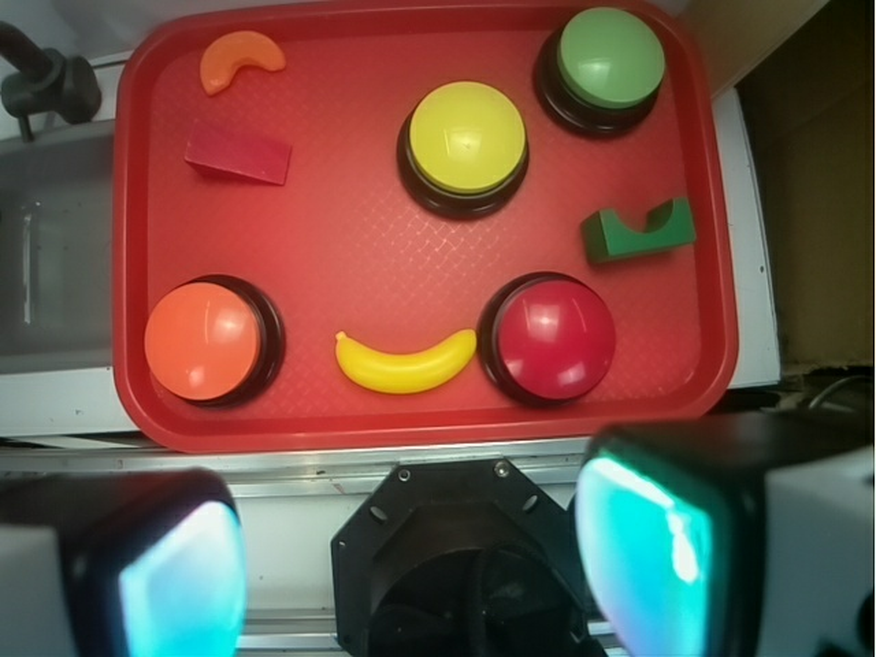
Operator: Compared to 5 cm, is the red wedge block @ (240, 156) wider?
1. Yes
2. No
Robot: 2
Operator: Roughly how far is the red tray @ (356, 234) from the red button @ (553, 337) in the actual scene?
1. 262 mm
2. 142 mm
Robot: 2
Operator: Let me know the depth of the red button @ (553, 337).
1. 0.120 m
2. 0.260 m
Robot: 2
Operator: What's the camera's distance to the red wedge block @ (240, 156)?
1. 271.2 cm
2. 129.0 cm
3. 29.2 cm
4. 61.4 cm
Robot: 3
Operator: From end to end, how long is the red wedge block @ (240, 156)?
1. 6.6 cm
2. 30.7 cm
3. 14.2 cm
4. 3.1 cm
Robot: 1
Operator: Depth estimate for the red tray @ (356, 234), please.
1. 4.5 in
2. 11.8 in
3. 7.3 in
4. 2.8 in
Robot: 2
